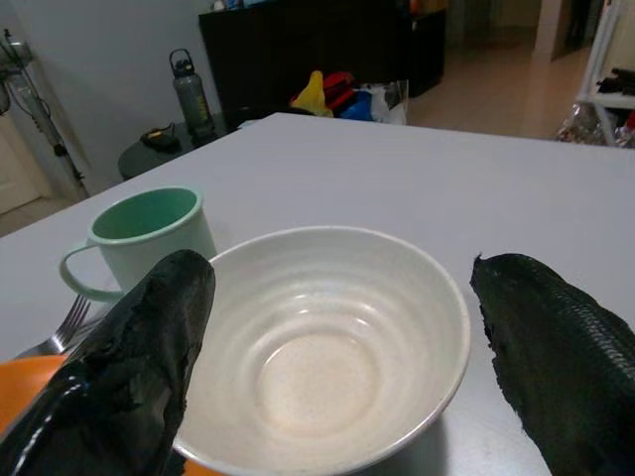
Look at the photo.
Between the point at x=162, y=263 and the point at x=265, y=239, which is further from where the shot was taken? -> the point at x=265, y=239
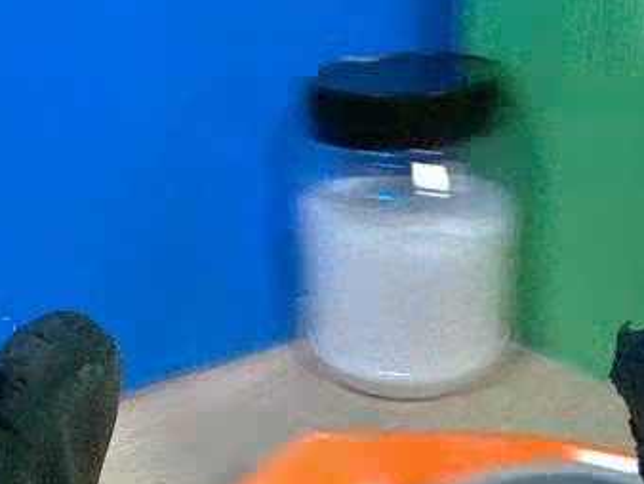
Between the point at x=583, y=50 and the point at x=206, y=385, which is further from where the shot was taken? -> the point at x=206, y=385
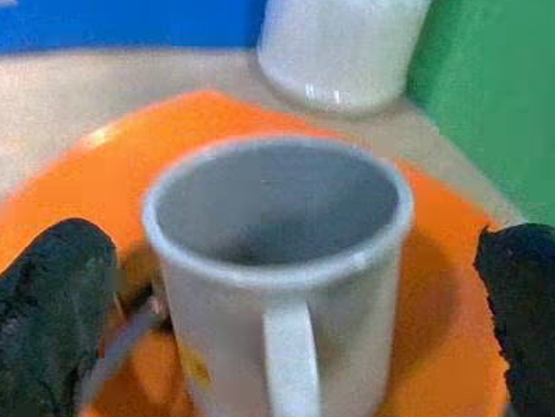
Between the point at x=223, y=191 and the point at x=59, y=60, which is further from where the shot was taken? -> the point at x=59, y=60
